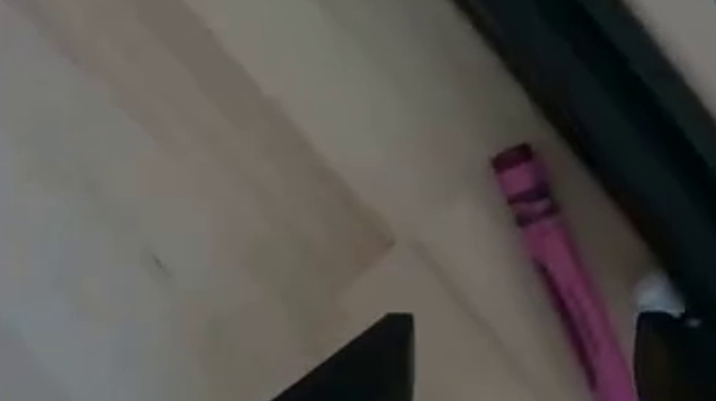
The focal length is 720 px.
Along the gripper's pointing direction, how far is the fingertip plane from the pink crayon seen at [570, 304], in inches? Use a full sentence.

Moving straight along its axis, the tool tip reaches the level of the pink crayon seen at [570, 304] after 1.2 in.

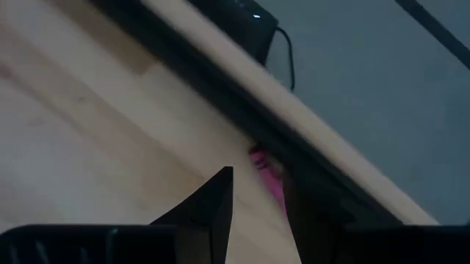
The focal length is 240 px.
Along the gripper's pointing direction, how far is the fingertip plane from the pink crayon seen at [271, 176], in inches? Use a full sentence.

Moving straight along its axis, the tool tip reaches the level of the pink crayon seen at [271, 176] after 1.6 in.

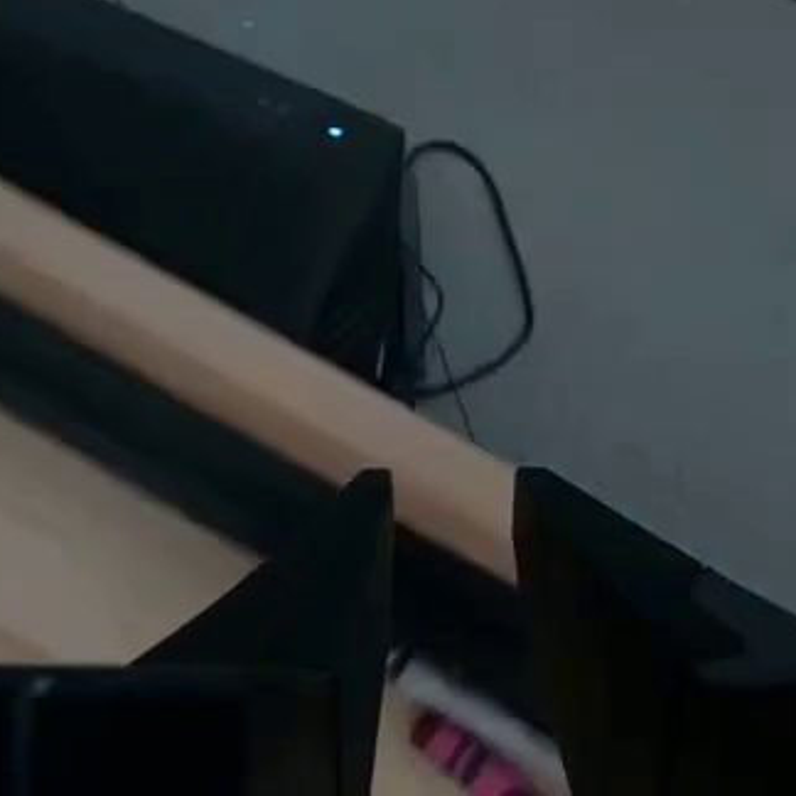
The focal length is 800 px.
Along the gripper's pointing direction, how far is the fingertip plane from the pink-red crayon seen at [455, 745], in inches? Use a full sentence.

Moving straight along its axis, the tool tip reaches the level of the pink-red crayon seen at [455, 745] after 1.0 in.

